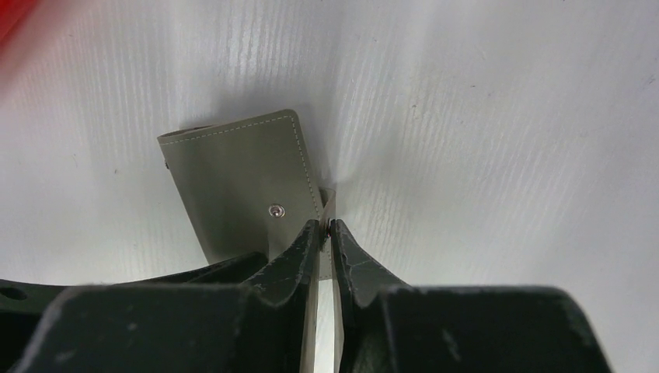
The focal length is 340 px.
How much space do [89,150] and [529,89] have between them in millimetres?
245

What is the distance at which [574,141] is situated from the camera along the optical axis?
165mm

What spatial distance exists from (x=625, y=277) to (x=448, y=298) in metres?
0.23

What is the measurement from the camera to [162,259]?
8.99 inches

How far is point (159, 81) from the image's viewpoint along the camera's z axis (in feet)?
0.59

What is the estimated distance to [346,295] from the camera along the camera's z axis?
7.2cm

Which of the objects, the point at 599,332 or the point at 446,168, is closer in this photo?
the point at 446,168

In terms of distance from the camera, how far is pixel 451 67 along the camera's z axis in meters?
0.16

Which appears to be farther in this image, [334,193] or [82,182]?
[82,182]

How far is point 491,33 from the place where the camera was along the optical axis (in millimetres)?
151

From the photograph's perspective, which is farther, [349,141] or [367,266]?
[349,141]

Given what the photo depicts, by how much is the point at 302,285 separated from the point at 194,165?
124mm

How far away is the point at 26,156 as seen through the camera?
0.685 feet

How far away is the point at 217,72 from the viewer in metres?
0.17

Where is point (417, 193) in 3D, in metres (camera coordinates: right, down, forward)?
(0.050, 0.003, 0.186)

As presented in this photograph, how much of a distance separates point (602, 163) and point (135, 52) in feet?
0.81

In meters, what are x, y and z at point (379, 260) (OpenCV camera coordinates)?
(0.032, 0.045, 0.207)

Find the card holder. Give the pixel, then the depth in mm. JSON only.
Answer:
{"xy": [241, 179], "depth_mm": 175}
